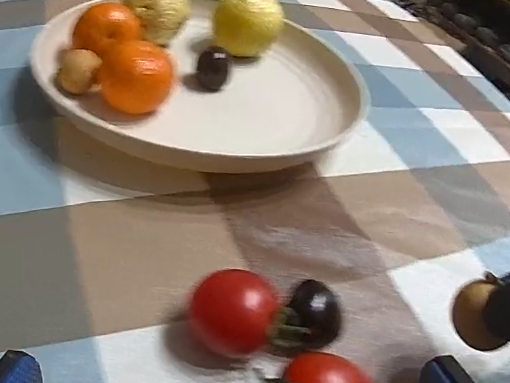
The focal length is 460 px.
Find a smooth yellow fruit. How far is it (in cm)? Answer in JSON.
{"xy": [250, 18], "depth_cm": 27.6}
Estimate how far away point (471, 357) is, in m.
0.176
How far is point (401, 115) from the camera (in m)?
0.311
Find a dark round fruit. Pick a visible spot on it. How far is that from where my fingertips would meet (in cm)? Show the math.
Where the fingertips would meet: pixel (228, 342), depth ≈ 13.1 cm
Dark round fruit: pixel (213, 65), depth ≈ 25.6 cm
Ahead = object depth - fingertip depth = 25.6 - 13.1 = 12.5 cm
Right of the fingertips ≈ -0.9 cm
Down from the fingertips ≈ -12.7 cm
Straight-line distance = √(ahead² + right² + down²) = √(12.5² + (-0.9)² + (-12.7)²) = 17.8 cm
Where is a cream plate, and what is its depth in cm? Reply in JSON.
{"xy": [287, 105], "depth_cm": 27.5}
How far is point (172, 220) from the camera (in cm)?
19.6
